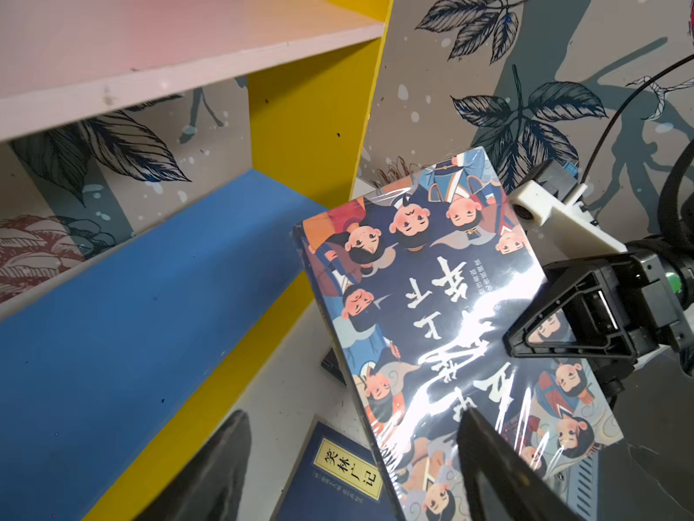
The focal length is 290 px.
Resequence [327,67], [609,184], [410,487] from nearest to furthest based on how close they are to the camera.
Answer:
[410,487], [327,67], [609,184]

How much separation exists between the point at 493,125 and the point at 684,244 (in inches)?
19.26

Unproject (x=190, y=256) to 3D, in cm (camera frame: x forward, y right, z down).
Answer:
(39.8, -20.9, -0.5)

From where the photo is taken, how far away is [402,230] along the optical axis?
23.6 cm

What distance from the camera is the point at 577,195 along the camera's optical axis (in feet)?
0.744

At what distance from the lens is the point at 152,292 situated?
0.357 m

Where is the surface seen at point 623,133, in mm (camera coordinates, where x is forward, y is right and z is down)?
(510, 497, -214)

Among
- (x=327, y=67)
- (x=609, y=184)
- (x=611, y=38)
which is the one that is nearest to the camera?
(x=327, y=67)

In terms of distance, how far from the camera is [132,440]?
0.873 ft

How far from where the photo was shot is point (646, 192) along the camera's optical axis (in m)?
0.537

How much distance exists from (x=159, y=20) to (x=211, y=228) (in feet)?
0.952

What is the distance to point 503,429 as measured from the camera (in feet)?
0.702

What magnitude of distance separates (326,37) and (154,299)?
0.320 metres

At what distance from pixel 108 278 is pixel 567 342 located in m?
0.476

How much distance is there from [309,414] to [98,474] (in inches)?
9.66

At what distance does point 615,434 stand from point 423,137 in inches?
26.22

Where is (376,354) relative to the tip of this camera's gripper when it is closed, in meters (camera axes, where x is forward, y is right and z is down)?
(0.125, 0.021, 0.016)

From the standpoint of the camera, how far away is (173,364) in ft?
1.022

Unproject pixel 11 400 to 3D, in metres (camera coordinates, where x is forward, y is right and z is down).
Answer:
(0.269, -0.297, 0.116)

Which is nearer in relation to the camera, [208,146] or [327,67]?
[327,67]

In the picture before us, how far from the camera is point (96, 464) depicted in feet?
0.828

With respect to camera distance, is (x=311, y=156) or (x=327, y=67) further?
(x=311, y=156)

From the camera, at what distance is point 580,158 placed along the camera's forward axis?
565mm

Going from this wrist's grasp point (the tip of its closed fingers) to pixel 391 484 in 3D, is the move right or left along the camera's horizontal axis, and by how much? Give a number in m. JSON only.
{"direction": "right", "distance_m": 0.029}

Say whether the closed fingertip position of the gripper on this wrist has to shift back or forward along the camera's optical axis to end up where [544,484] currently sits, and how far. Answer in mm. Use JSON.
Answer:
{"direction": "back", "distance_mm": 31}

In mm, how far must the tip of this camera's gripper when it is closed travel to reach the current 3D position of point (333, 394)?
396

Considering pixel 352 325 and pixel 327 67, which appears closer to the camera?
pixel 352 325
